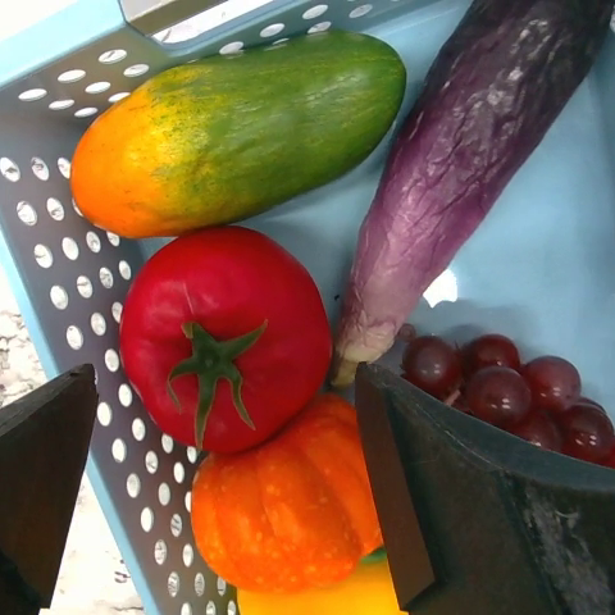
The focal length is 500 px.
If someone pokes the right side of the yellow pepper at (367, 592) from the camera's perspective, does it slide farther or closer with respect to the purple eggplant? farther
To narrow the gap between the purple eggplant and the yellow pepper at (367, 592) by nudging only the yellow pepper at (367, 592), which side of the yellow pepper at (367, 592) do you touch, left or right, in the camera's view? left
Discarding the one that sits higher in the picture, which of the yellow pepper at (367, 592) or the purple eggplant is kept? the yellow pepper
